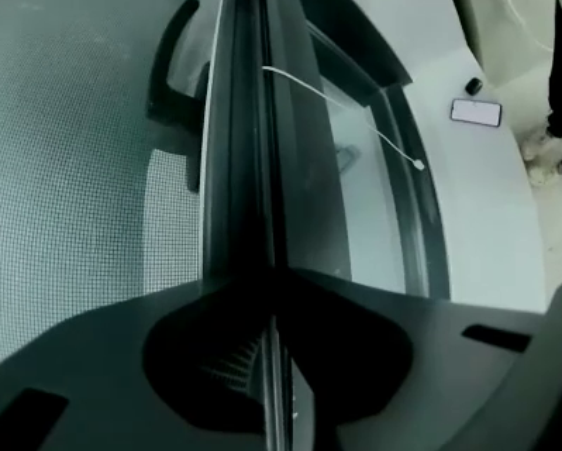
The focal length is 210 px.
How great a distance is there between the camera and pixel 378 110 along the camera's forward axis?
0.666 meters

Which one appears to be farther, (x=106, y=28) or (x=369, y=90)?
(x=369, y=90)

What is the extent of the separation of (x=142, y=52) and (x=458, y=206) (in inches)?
32.42

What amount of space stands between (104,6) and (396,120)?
2.709ft

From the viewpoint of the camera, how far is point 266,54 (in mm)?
120

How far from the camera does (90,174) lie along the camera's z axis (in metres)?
0.115

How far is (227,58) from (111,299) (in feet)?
0.631

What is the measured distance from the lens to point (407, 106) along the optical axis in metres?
0.616

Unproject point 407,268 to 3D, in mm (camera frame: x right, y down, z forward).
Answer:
(396, 149, 638)

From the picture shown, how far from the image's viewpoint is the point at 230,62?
0.111 m

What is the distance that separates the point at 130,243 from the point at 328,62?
655mm

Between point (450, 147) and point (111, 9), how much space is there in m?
0.861

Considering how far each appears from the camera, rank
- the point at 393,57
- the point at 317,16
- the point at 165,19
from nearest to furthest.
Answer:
the point at 165,19
the point at 317,16
the point at 393,57

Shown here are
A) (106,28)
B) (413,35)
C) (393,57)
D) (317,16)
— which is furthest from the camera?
(393,57)

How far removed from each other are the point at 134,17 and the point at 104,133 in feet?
0.436

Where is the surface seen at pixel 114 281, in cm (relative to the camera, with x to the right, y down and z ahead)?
(-11.5, 4.5, 12.9)

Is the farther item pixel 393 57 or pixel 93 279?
pixel 393 57

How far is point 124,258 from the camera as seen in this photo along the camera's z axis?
0.131 metres

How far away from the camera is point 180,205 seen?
0.151 meters

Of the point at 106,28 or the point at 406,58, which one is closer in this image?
the point at 106,28

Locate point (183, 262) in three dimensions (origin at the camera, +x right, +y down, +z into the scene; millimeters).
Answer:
(-72, 30, 154)

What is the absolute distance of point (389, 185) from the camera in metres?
0.658

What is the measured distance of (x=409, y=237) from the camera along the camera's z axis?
0.628 metres
